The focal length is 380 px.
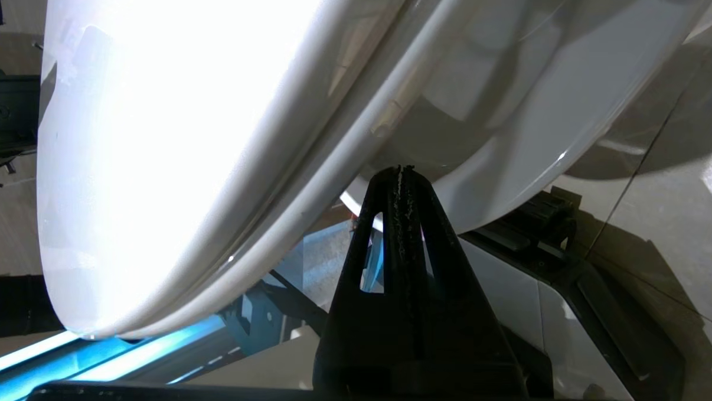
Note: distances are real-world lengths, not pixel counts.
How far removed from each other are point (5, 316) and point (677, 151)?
0.892 meters

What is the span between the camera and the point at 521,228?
1.812 ft

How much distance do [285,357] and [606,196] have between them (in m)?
0.550

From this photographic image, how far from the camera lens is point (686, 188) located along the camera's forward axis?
20.49 inches

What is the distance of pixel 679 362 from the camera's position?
0.534 metres

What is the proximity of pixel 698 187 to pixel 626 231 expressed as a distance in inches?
4.58

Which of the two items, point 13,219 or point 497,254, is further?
point 13,219

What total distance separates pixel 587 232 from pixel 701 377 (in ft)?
0.845

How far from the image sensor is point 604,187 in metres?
0.604

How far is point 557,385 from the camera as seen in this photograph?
1.496 ft

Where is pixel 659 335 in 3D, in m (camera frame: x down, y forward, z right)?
(0.201, 0.549, 0.450)

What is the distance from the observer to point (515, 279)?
46.0 cm

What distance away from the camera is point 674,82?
19.71 inches

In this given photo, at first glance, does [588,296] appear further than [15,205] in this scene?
No

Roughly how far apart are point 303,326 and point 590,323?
338 millimetres

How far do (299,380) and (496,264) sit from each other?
0.272 meters

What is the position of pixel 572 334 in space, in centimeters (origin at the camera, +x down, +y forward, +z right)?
(15.3, 42.6, 24.8)

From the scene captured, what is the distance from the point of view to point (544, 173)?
0.207 m

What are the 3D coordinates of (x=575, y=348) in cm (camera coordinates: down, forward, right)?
(17.0, 42.9, 25.3)

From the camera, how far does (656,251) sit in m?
0.569

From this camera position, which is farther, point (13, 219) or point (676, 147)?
point (13, 219)
